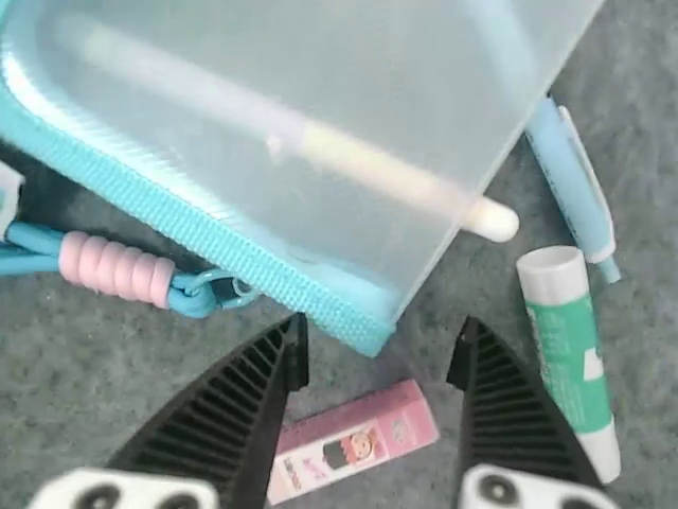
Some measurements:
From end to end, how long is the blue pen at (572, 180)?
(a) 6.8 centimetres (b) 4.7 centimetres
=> a
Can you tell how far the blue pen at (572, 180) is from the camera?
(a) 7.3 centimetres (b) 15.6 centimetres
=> b
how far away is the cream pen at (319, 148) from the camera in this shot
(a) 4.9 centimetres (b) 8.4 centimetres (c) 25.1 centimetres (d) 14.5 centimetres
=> d
